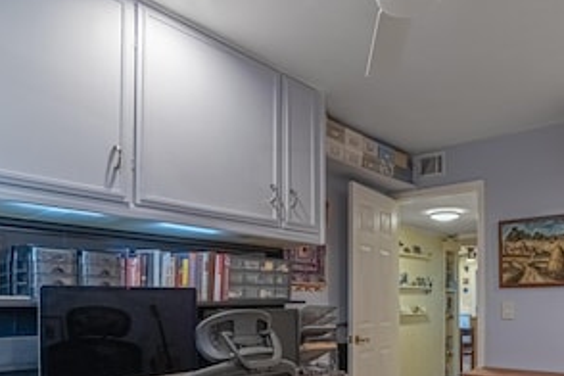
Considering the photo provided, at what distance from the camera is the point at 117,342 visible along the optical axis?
86.3 inches

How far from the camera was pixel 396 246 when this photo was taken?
426cm

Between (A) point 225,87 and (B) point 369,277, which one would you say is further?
(B) point 369,277

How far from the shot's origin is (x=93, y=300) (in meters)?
2.15

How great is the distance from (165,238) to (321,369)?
4.17 ft

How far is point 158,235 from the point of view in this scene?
2803 mm

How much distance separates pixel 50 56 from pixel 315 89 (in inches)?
59.6

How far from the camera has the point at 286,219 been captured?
291 centimetres

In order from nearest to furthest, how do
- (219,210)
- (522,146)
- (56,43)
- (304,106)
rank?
(56,43) < (219,210) < (304,106) < (522,146)

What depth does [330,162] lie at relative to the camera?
3.66 m

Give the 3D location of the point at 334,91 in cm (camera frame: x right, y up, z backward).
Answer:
(35, 58, -328)

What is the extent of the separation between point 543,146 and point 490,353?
1600 millimetres

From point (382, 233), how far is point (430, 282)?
2934 millimetres

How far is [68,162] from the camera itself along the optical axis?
2122 mm

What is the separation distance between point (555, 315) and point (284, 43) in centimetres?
257

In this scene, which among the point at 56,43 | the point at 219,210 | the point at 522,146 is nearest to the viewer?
the point at 56,43

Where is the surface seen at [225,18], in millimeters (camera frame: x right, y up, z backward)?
(-233, 750, -2542)

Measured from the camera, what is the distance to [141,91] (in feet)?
7.80

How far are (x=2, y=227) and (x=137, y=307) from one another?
0.63 meters

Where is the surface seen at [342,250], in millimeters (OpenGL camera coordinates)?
(487, -499, -3896)

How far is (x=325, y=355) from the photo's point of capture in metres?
3.22

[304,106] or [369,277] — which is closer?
[304,106]

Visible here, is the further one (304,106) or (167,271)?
(304,106)
